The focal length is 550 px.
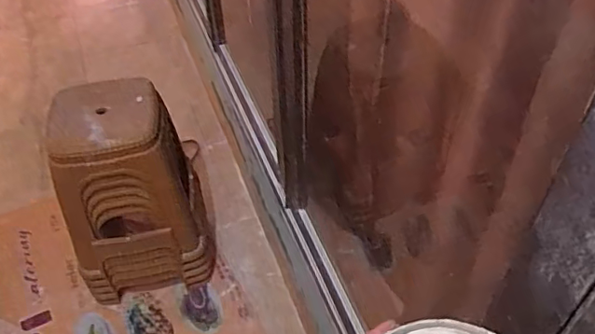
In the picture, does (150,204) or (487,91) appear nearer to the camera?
(150,204)

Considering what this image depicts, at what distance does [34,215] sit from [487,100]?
56.76 inches

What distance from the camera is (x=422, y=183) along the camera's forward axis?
1.747m

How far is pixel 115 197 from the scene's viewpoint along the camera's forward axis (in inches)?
53.34

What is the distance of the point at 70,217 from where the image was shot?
1.375m

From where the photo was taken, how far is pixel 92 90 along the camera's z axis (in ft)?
4.550

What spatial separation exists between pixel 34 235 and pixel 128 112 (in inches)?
26.87

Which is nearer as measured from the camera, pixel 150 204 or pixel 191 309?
pixel 150 204

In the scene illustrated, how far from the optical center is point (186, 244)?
1.516 meters

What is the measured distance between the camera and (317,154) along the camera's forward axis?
1.634m

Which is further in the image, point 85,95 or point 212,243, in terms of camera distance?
point 212,243

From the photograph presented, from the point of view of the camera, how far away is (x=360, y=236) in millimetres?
1859

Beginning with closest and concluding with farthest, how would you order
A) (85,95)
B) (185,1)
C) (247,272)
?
(85,95), (247,272), (185,1)

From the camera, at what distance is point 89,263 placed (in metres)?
1.456

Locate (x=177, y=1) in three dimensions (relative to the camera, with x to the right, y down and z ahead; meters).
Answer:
(-0.453, -0.626, 2.073)

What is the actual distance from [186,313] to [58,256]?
1.477 ft

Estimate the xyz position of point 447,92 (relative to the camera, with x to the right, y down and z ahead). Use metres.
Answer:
(0.427, -0.212, 1.565)

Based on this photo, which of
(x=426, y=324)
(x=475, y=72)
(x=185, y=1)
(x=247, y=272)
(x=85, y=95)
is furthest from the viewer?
(x=185, y=1)

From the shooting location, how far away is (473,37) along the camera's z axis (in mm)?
1468

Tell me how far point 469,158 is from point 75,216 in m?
1.126

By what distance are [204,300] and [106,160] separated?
55.7 cm

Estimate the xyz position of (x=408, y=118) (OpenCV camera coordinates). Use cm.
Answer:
(33.9, -14.9, 166.9)

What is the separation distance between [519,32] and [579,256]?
1128mm
